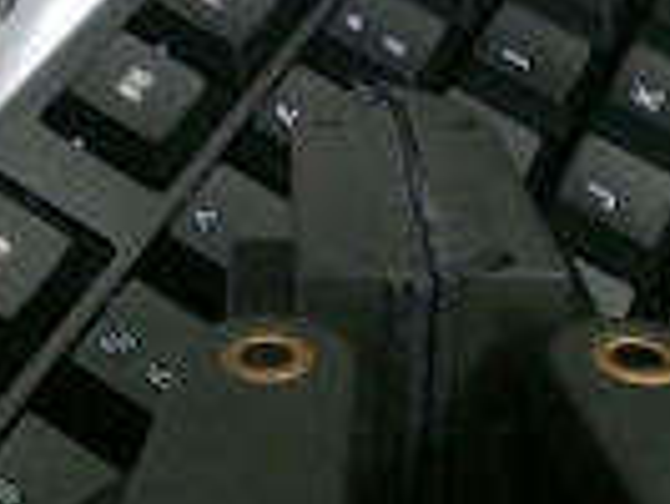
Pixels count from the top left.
### Distance of pixel (471, 340) from the lens? Give it in inches. Reply in plain English.
I'd estimate 3.2 inches.

### Give me the depth of pixel (627, 42). Give it in inches. Reply in plain English.
Around 6.5 inches.

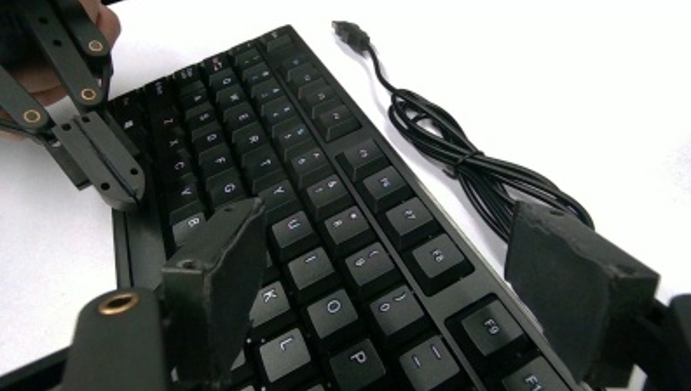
### Distance of pixel (334, 35) from the lens? Give it in inches. Reply in plain English.
I'd estimate 10.6 inches.

### Give me the depth of pixel (465, 219). Give it in inches. Reply in plain English.
Around 6.4 inches.

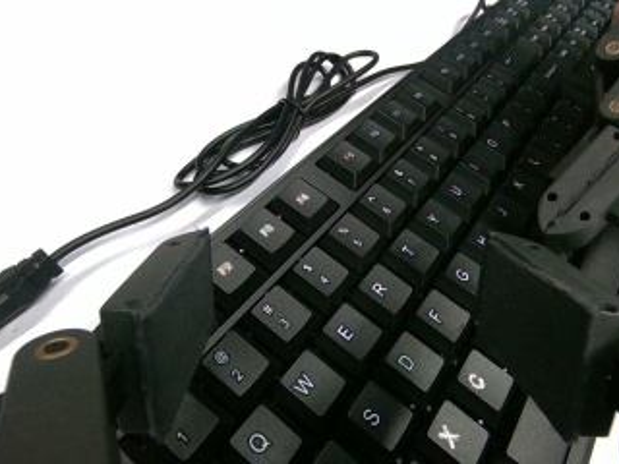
### Distance of pixel (455, 202) from the lens? Give it in inches. Reply in plain English.
I'd estimate 6.3 inches.

### Give me the depth of pixel (186, 20). Give it in inches. Reply in plain English.
Around 9.7 inches.

